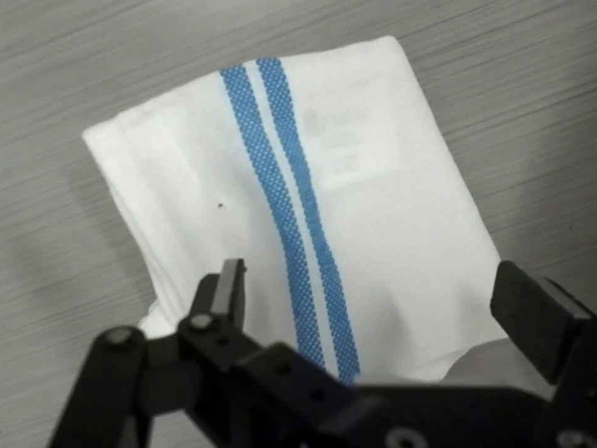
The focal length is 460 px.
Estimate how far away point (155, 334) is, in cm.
22.8
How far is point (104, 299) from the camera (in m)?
0.241
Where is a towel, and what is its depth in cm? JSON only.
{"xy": [279, 167], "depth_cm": 18.4}
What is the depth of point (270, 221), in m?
0.190
